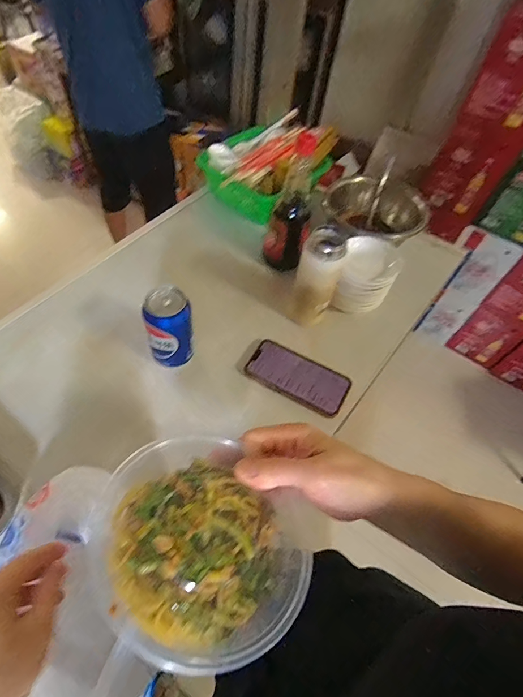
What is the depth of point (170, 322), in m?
0.487
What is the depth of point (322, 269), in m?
0.524
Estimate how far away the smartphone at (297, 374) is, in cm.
54.3
